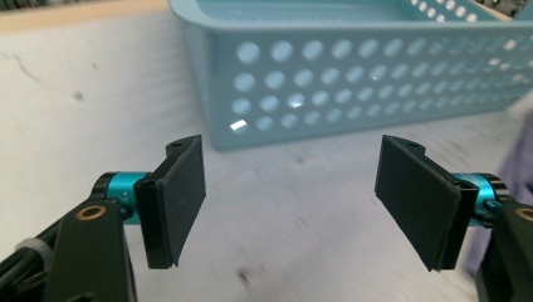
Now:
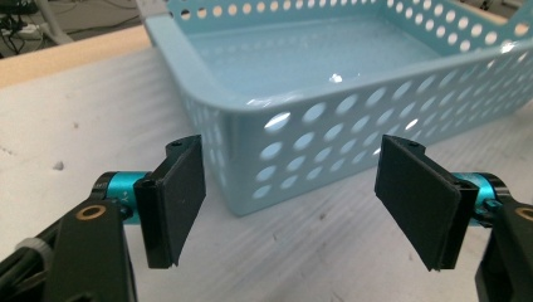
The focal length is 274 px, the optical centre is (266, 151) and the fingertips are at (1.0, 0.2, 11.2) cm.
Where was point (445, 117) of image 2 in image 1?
[440, 91]
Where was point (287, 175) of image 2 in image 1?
[264, 115]
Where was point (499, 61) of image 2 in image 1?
[489, 38]
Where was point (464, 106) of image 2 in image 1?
[458, 83]
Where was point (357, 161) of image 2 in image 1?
[333, 120]
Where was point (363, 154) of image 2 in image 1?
[338, 113]
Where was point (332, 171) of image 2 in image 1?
[309, 124]
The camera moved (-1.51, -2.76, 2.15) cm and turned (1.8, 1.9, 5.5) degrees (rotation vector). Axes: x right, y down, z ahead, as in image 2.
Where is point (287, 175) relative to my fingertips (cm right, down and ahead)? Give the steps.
Match in image 1: (264, 115)
Lens distortion: small
With the camera's turn undone = (264, 115) rotated by (-1.8, -1.9, -5.5) degrees = (252, 124)
Disparity in y = 124 − 175 = -51 px
Pixels from centre = 124 − 151 = -27 px
Depth = (focal length × move down − pixels from centre × move ahead) ÷ disparity = (274 × (-2.76) − (-27) × 2.15) ÷ (-51) = (-756.24 − (-58.05)) ÷ (-51) = -698.19 ÷ (-51) = 13.7 cm
Right of the camera = (x − centre x) × depth ÷ focal length = (287 − 266) × 13.7 ÷ 274 = 1.1 cm
Down from the camera = (y − centre y) × depth ÷ focal length = (175 − 151) × 13.7 ÷ 274 = 1.2 cm
Offset = (right, down, depth) − fingertips = (1.1, 1.2, 13.7) − (1.0, 0.2, 11.2) = (0.1, 1.0, 2.5) cm
Between the fingers? no
